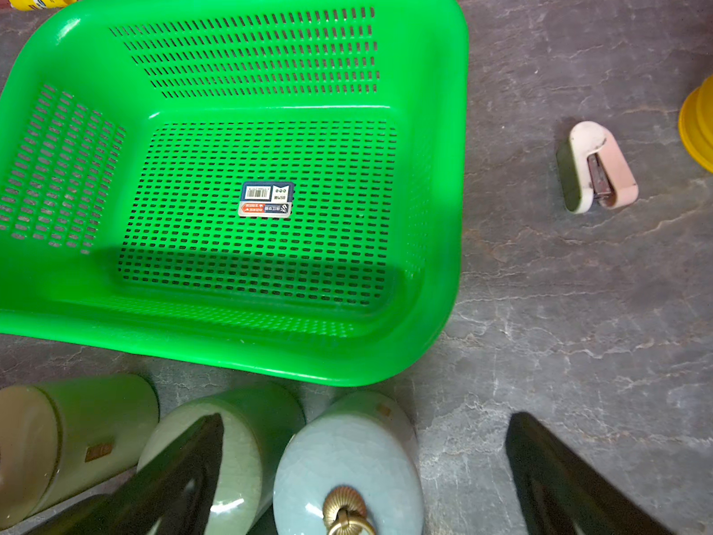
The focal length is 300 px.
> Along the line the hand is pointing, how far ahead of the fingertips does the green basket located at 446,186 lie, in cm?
Measured along the approach axis, the fingertips are short of the green basket located at 446,186 by 11.3 centimeters.
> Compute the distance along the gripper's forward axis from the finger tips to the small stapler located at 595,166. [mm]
Counting only the direction the gripper points, the small stapler located at 595,166 is ahead of the jaw tips by 183 millimeters.
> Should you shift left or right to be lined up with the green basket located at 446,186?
Relative to my fingers, the green basket located at 446,186 is on my right.
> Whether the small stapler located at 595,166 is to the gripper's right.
yes
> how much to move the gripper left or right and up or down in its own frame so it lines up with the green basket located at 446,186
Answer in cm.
Aligning the claw with the green basket located at 446,186 in the end effector's frame takes 4.9 centimeters to the right and 4.7 centimeters up.
